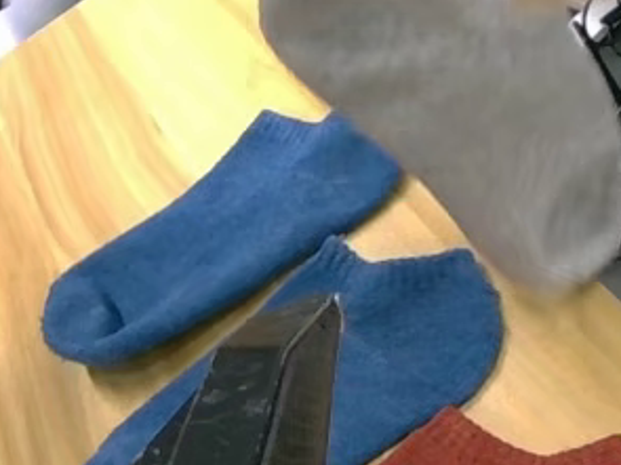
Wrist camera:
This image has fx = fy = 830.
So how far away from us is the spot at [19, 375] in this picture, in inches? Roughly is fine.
16
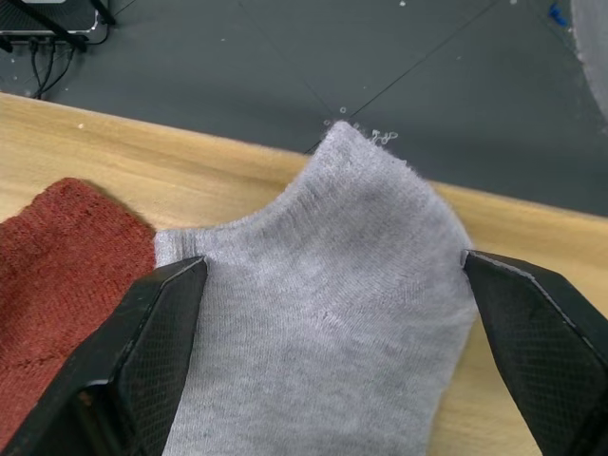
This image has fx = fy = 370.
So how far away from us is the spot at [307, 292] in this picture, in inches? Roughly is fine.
4
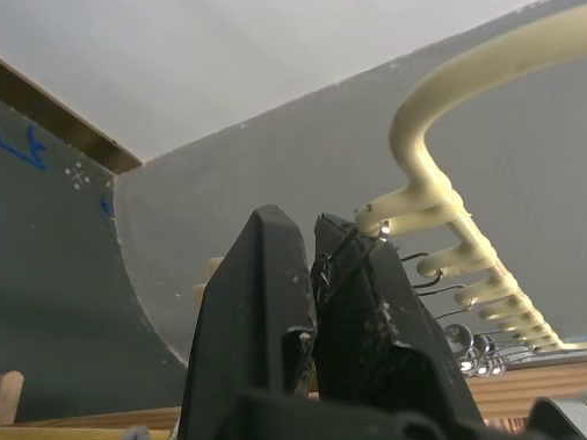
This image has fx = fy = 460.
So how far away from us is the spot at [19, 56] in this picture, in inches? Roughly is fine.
31
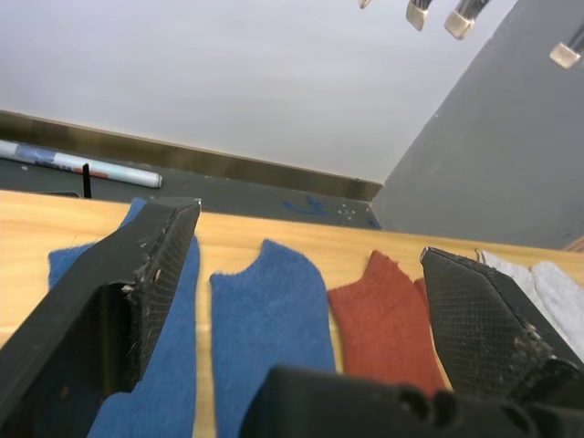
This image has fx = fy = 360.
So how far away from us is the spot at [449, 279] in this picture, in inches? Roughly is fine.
4
